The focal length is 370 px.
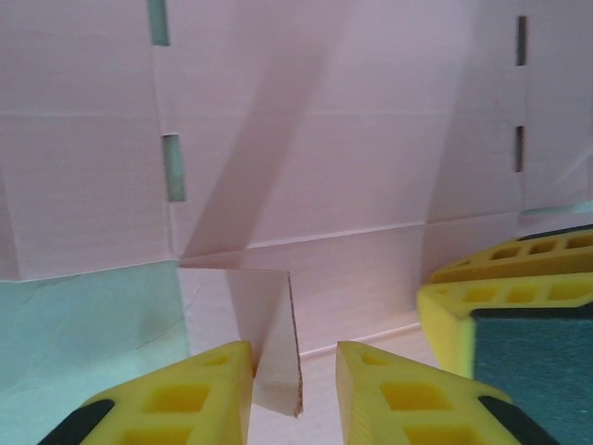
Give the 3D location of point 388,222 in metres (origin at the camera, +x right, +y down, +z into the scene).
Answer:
(0.037, 0.000, 0.139)

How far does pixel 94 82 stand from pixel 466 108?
0.450 feet

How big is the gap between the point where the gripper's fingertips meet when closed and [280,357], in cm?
0.5

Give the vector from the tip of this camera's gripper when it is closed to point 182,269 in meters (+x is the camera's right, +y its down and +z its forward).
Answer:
(-0.034, -0.021, 0.020)

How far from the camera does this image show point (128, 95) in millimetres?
105

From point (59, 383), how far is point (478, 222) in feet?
0.535

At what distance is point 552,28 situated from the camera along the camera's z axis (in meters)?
0.165

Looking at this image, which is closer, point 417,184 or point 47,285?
point 47,285

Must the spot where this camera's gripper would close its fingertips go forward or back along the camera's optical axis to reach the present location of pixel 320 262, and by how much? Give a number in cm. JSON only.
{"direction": "forward", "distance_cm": 3.7}

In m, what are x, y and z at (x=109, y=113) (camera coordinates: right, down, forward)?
(-0.052, -0.031, 0.103)

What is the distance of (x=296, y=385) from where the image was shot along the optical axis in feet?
0.292

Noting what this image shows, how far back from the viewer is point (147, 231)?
10.9cm

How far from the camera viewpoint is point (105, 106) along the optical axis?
10.3 centimetres

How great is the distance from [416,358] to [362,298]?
3.8cm

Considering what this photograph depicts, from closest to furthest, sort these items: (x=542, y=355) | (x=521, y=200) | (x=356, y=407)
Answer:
(x=356, y=407) < (x=542, y=355) < (x=521, y=200)

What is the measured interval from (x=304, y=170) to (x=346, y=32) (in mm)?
52

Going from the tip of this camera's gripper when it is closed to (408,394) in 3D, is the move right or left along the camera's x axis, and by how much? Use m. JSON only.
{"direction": "right", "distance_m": 0.022}

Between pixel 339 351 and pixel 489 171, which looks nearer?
pixel 339 351

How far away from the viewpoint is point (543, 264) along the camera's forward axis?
0.383 feet

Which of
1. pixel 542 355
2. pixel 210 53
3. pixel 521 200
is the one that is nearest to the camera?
pixel 542 355

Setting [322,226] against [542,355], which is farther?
[322,226]

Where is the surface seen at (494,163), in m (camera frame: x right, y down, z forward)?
(0.088, -0.026, 0.157)

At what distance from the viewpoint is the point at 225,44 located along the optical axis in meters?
0.114

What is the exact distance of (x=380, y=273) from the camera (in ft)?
0.457

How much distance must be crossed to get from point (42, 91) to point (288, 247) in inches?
3.32

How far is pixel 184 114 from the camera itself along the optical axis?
0.111 m

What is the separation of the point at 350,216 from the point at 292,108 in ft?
0.143
